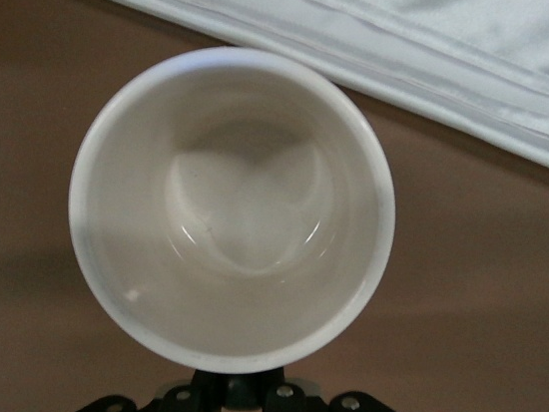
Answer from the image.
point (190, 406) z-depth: 10.8 centimetres
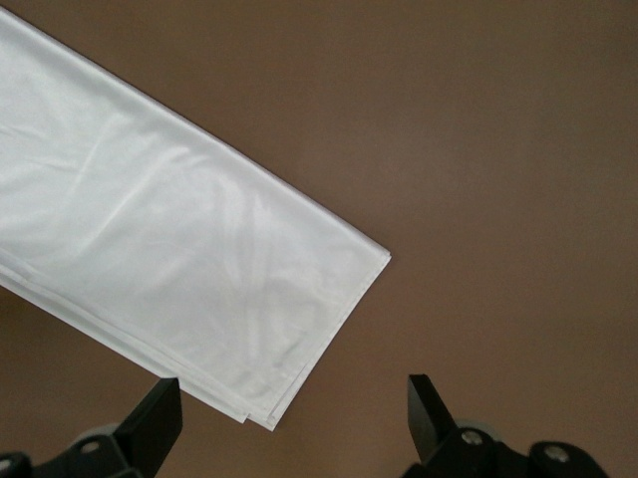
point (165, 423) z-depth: 13.4 centimetres
